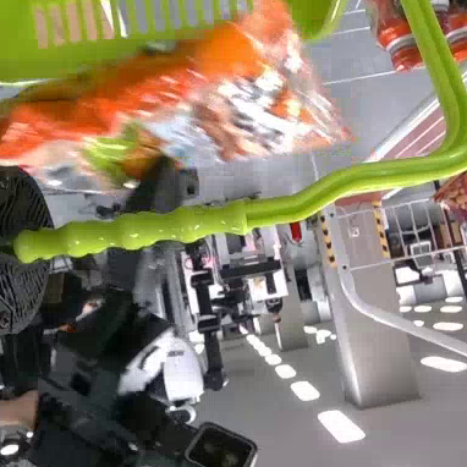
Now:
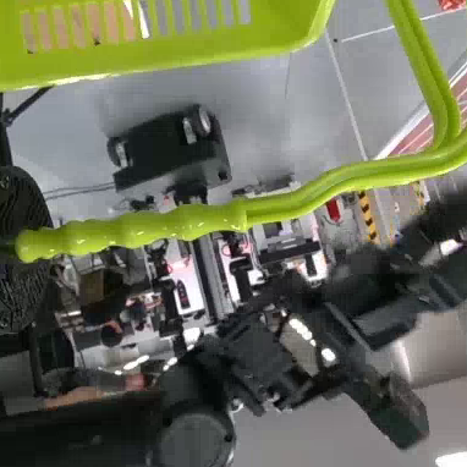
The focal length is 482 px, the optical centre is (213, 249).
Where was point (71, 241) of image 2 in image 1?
moved
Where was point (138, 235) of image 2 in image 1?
moved
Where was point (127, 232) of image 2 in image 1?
moved
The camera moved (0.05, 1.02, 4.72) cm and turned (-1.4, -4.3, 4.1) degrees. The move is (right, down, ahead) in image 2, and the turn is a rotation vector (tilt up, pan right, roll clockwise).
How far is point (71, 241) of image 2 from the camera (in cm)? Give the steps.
In image 1: it moved, so can't triangulate
Depth by eye ≈ 18.4 cm
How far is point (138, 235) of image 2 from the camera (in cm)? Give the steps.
In image 1: it moved, so can't triangulate
Depth by eye ≈ 18.4 cm
